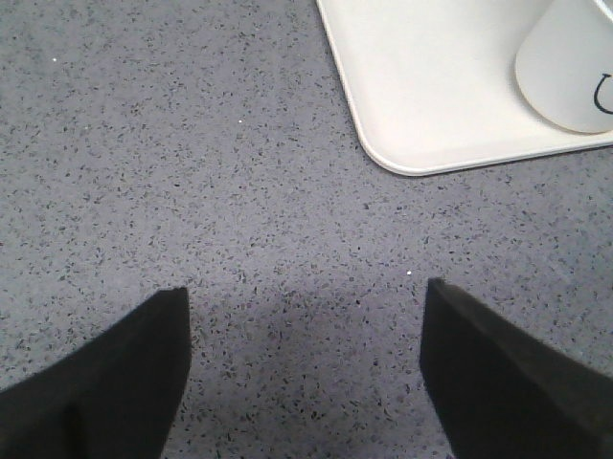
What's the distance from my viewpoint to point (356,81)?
327 millimetres

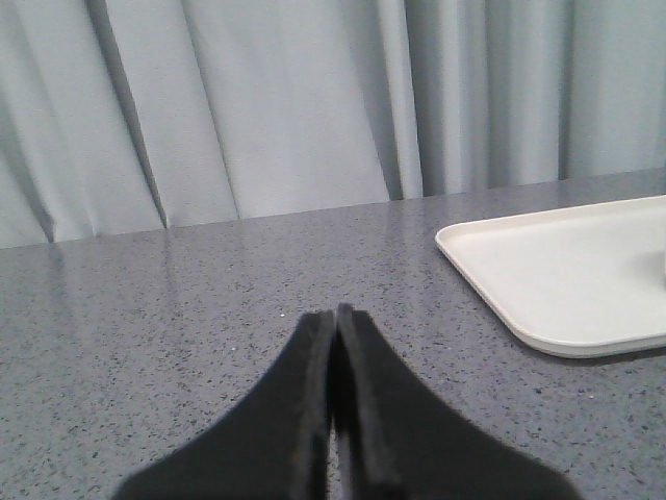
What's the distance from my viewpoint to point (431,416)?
69 millimetres

